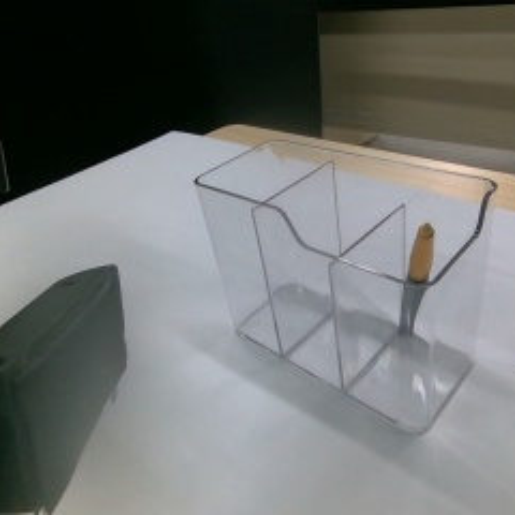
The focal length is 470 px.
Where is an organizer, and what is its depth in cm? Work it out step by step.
Location: (314, 222)
Opposite edges: (315, 374), (355, 154)
Apparent size = sqrt((355 - 315)^2 + (374 - 154)^2) = 224 px
True size: about 11.2 cm
Depth = focal length * true size / apparent size = 470 * 11.2 / 224 = 23.5 cm
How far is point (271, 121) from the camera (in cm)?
129.8
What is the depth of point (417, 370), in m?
0.19
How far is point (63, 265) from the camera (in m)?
0.38
